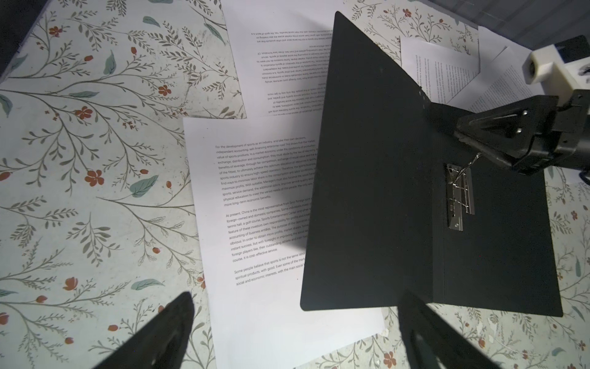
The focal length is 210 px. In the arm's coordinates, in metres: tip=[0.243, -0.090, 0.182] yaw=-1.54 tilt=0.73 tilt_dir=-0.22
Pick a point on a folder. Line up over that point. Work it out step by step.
Folder: at (386, 245)
Where the gripper would land: (263, 262)
Error right in the image ≈ 0.136 m
Error up in the image ≈ 0.020 m
Image right, in the arm's axes = (cos(yaw), sin(yaw)) = (cos(-1.54), sin(-1.54)) = (0.031, -1.000)
Image up, in the arm's axes = (-sin(yaw), cos(yaw)) = (1.000, 0.031)
Move = error right × image right + error up × image up = 0.136 × (0.031, -1.000) + 0.020 × (1.000, 0.031) = (0.024, -0.135) m
New position = tip + move = (0.243, -0.090) + (0.024, -0.135) = (0.267, -0.225) m
Length of the move = √(0.024² + (-0.135)²) = 0.137 m
Lined up already (within 0.02 m)? 0.137 ≥ 0.02, so no
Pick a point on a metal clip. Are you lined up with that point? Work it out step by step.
Metal clip: at (459, 186)
Where the gripper would land: (263, 262)
Error right in the image ≈ 0.317 m
Error up in the image ≈ 0.104 m
Image right, in the arm's axes = (cos(yaw), sin(yaw)) = (cos(-1.54), sin(-1.54)) = (0.031, -1.000)
Image up, in the arm's axes = (-sin(yaw), cos(yaw)) = (1.000, 0.031)
Move = error right × image right + error up × image up = 0.317 × (0.031, -1.000) + 0.104 × (1.000, 0.031) = (0.114, -0.314) m
New position = tip + move = (0.243, -0.090) + (0.114, -0.314) = (0.357, -0.404) m
Length of the move = √(0.114² + (-0.314)²) = 0.334 m
Lined up (within 0.02 m)? 0.334 ≥ 0.02, so no
